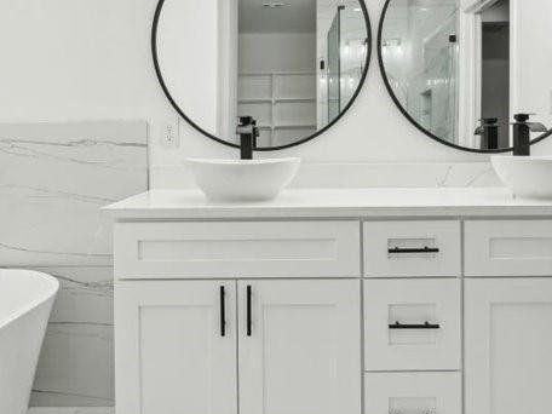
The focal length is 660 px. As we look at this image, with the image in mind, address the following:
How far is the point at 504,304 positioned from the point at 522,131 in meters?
0.70

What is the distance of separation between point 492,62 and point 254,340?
1.39 meters

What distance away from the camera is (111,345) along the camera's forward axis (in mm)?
2622

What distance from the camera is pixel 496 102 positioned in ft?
8.19

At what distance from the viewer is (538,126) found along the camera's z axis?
2197 millimetres

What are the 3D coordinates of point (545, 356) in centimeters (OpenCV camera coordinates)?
(79, 44, 196)

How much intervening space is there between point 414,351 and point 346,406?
255 mm

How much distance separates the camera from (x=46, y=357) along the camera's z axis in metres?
2.64

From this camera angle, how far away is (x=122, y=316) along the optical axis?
197 centimetres

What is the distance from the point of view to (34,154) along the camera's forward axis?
2.54 m

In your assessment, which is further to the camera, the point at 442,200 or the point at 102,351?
the point at 102,351

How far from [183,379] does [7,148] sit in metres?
1.20

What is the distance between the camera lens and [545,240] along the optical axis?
1946mm

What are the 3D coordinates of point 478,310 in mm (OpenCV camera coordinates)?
(597, 302, 1959)

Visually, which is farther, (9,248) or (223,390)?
(9,248)

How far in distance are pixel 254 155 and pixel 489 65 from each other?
3.17 ft

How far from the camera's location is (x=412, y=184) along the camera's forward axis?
2543 mm

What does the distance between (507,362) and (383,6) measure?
1364mm

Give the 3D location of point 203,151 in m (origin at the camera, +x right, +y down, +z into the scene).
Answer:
(-0.28, -0.22, 2.55)

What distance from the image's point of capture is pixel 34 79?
251 cm
